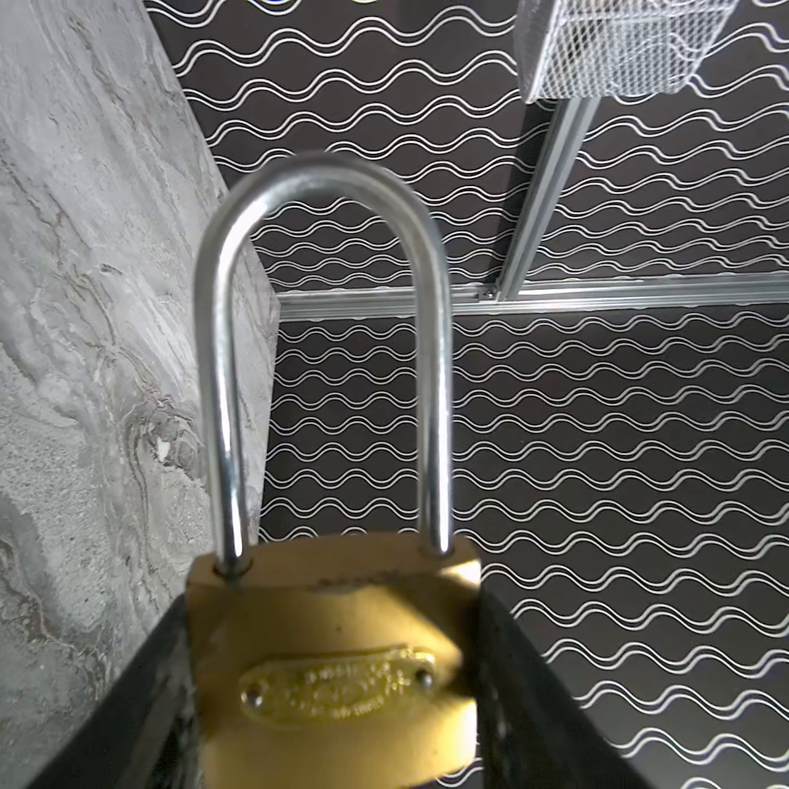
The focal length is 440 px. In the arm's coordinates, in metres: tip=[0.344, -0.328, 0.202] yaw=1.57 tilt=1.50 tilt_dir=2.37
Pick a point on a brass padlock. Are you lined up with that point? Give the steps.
Brass padlock: pixel (330, 626)
Where the gripper would land if it went straight down: left of the picture
Gap right in the picture ≈ -0.012 m, ignoring height (the point only appears right of the landing spot because of the viewpoint)
Gap up in the picture ≈ 0.001 m
Picture right, in the arm's axes = (cos(yaw), sin(yaw)) = (cos(1.57), sin(1.57)) = (0.001, 1.000)
Picture up, in the arm's axes = (-sin(yaw), cos(yaw)) = (-1.000, 0.001)
Move = gap right × picture right + gap up × picture up = -0.012 × (0.001, 1.000) + 0.001 × (-1.000, 0.001) = (-0.001, -0.012) m
Goal = tip + move = (0.344, -0.328) + (-0.001, -0.012) = (0.343, -0.340) m
Length of the move = √((-0.001)² + (-0.012)²) = 0.012 m
Lined up (within 0.02 m)? 0.012 < 0.02, so yes
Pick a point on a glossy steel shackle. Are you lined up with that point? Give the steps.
Glossy steel shackle: pixel (312, 173)
Where the gripper would land if it went straight down: left of the picture
Gap right in the picture ≈ -0.040 m, ignoring height (the point only appears right of the landing spot because of the viewpoint)
Gap up in the picture ≈ 0.075 m
Picture right, in the arm's axes = (cos(yaw), sin(yaw)) = (cos(1.57), sin(1.57)) = (0.001, 1.000)
Picture up, in the arm's axes = (-sin(yaw), cos(yaw)) = (-1.000, 0.001)
Move = gap right × picture right + gap up × picture up = -0.040 × (0.001, 1.000) + 0.075 × (-1.000, 0.001) = (-0.075, -0.040) m
Goal = tip + move = (0.344, -0.328) + (-0.075, -0.040) = (0.269, -0.368) m
Length of the move = √((-0.075)² + (-0.040)²) = 0.085 m
Lined up (within 0.02 m)? 0.085 ≥ 0.02, so no
